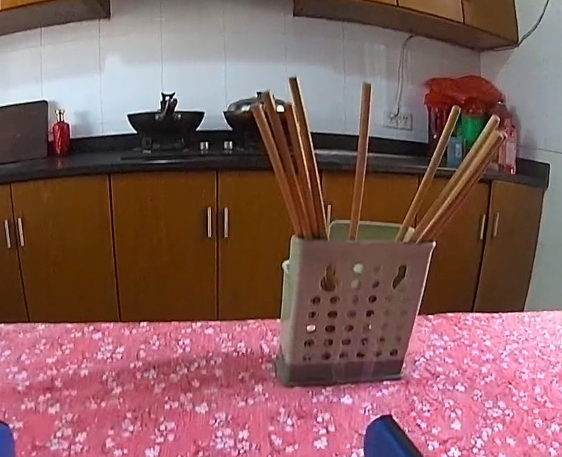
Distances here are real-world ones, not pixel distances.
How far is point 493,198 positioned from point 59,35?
7.213 ft

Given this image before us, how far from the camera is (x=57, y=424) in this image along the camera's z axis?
29.0 cm

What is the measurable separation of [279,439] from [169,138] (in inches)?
61.16

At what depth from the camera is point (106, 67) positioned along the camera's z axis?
1884mm

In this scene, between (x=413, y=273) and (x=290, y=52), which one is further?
(x=290, y=52)

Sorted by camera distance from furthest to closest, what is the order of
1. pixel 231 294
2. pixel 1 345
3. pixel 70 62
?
pixel 70 62
pixel 231 294
pixel 1 345

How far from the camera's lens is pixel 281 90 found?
6.854ft

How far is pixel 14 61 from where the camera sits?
1.76 m

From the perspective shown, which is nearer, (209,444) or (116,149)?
(209,444)

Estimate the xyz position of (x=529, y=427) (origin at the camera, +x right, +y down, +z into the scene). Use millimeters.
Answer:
(255, 173, 332)

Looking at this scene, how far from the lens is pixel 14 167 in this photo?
5.057 ft

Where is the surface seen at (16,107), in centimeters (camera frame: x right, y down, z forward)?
(-125.7, -66.2, 176.1)

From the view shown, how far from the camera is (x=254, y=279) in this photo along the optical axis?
5.392 ft

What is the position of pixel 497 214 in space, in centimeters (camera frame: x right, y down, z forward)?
(101.5, -10.2, 180.6)

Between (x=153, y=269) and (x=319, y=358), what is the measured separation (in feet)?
4.15

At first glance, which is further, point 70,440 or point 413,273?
point 413,273

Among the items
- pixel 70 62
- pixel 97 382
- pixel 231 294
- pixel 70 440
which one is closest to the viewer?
pixel 70 440

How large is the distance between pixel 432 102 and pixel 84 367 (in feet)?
7.24

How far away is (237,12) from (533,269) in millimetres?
1947

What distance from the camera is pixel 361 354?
403mm

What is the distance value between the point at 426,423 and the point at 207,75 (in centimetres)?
196.0

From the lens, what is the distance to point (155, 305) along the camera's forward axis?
1584 mm

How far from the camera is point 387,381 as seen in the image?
41.0cm
